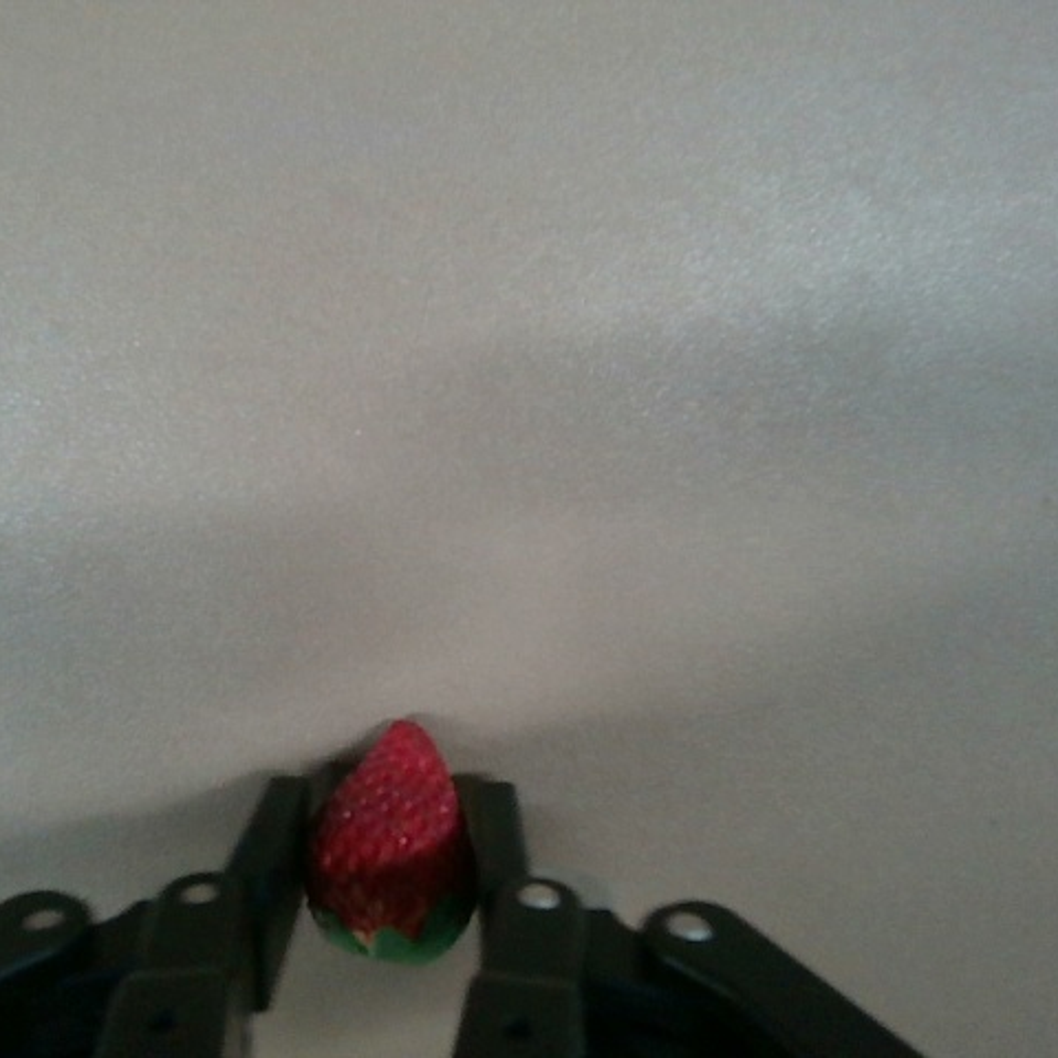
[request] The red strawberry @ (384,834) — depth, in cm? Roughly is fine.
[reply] 14cm
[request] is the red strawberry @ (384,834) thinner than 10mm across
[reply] no
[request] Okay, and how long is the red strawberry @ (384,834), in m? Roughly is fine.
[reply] 0.04m
